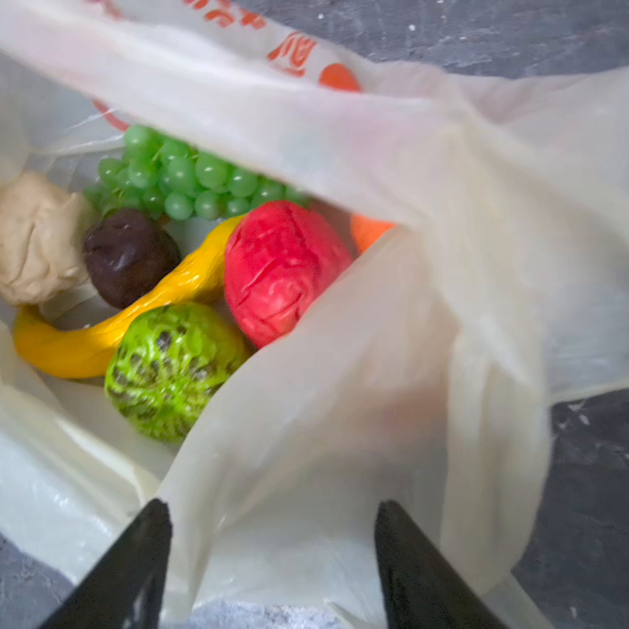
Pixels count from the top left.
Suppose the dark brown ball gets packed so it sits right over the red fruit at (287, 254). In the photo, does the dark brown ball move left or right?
right

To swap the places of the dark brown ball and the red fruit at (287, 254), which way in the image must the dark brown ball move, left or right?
right

